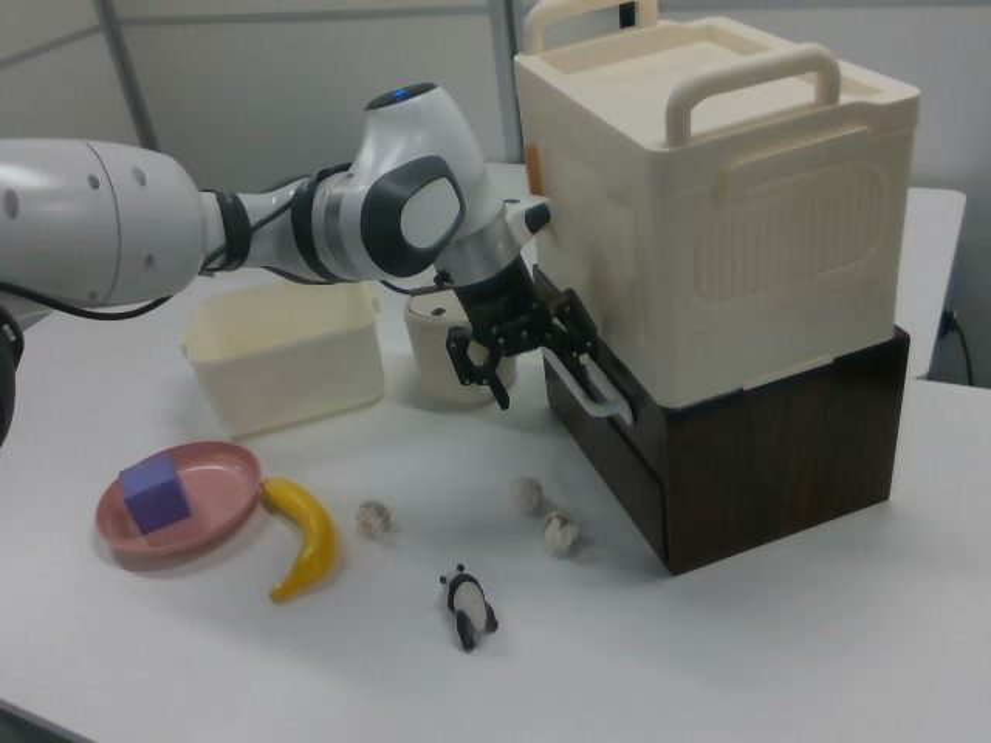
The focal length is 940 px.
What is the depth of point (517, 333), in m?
0.940
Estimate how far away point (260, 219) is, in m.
0.807
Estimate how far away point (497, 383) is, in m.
0.993
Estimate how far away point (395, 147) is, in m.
0.782
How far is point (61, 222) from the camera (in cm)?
55.7
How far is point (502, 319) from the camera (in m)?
0.902
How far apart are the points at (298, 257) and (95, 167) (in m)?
0.255
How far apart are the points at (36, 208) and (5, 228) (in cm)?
2.1
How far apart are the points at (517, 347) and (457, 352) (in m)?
0.062
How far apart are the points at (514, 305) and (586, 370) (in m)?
0.118
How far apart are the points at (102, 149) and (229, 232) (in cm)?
18.6
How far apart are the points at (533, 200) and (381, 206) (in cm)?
19.2
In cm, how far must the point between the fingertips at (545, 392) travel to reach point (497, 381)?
5.2
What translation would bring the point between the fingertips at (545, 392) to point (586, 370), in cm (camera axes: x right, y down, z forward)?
4.0, -2.3, -2.9
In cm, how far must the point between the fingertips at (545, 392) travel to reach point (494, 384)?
5.6
